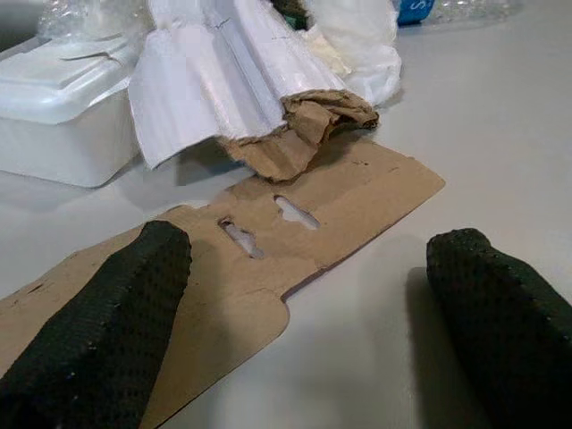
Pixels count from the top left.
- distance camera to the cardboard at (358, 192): 128 mm
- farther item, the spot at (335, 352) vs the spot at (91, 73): the spot at (91, 73)
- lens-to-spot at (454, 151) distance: 145 mm
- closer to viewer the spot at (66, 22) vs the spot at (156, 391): the spot at (156, 391)
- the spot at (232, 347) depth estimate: 91 mm
